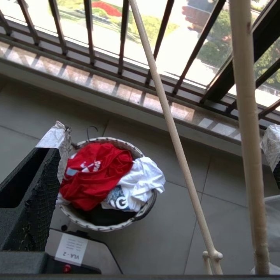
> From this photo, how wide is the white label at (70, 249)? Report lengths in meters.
0.100
